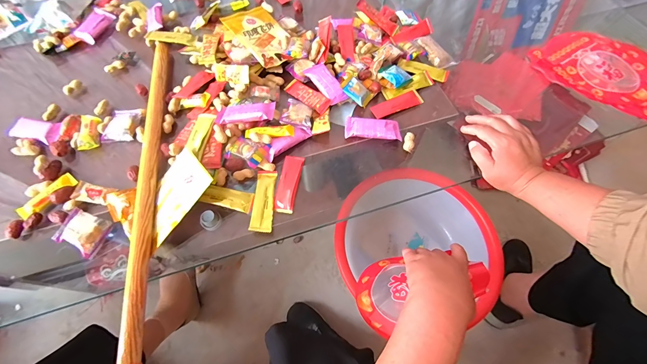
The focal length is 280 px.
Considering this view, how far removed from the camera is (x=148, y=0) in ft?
2.496

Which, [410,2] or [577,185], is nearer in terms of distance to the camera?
[577,185]

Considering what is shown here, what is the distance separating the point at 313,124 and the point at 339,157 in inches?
14.76

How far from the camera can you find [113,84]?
3.019 feet

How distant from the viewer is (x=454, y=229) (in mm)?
712

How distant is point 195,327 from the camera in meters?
0.783

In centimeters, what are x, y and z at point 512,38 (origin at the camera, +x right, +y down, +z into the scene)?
(80.2, -60.7, 118.5)

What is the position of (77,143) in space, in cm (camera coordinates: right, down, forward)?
(-41.9, -6.5, 47.6)

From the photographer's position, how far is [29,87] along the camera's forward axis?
84.7 centimetres

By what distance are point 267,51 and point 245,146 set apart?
218mm

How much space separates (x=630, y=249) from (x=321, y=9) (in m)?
0.994

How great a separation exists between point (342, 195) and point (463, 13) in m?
0.927

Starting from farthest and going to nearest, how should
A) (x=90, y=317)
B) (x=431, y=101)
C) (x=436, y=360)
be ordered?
1. (x=90, y=317)
2. (x=431, y=101)
3. (x=436, y=360)

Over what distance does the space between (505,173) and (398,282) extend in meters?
0.243

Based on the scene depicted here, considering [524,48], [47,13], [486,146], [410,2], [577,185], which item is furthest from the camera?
[524,48]

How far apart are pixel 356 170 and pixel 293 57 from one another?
0.422 metres

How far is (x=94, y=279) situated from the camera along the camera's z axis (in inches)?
28.47

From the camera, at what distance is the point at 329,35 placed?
0.568 m

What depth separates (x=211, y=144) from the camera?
471 mm

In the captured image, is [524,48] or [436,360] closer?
[436,360]

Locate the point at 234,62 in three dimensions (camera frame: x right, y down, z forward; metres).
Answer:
(-0.171, -0.229, 0.536)

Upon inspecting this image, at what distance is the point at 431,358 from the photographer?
27.8 centimetres

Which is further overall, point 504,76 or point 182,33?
point 504,76
